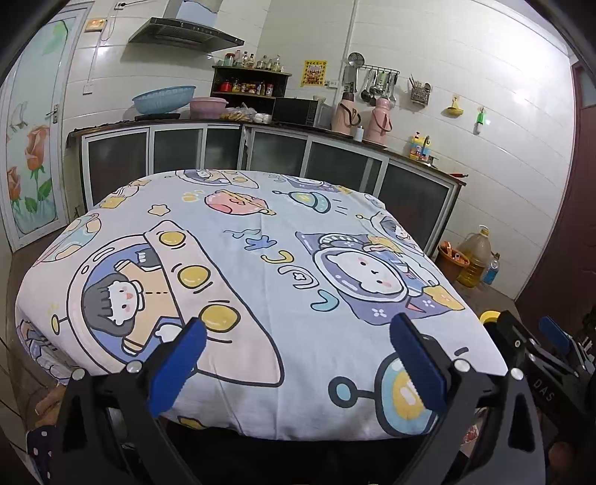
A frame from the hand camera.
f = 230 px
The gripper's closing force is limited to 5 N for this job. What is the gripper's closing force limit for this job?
The closing force limit is 5 N.
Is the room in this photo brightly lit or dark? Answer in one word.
Bright
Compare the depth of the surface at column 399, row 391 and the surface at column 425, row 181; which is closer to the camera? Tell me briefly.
the surface at column 399, row 391
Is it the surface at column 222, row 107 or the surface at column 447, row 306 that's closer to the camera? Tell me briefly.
It's the surface at column 447, row 306.
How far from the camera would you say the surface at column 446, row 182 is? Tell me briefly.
It's 114.8cm away.
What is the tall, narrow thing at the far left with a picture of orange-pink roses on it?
It is a door with a decorated glass panel.
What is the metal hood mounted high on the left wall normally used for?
Drawing away cooking smoke and steam
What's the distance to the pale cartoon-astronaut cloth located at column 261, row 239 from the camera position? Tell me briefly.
Depth: 40.7cm.
